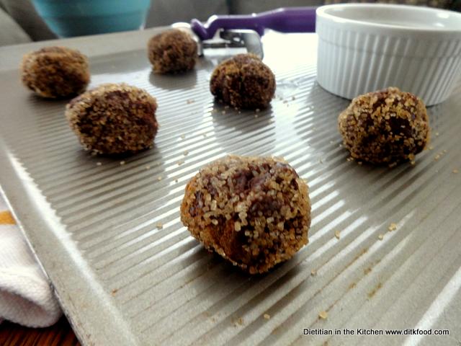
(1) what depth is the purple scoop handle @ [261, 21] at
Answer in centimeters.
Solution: I'd say 44.5 centimeters.
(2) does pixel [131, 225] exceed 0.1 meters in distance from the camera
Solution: Yes
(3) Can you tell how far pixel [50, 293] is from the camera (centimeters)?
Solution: Its depth is about 22.0 centimeters.
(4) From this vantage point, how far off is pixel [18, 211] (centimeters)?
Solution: About 25.1 centimeters.
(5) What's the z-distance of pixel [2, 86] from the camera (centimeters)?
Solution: Pixel [2, 86] sits about 38.3 centimeters away.
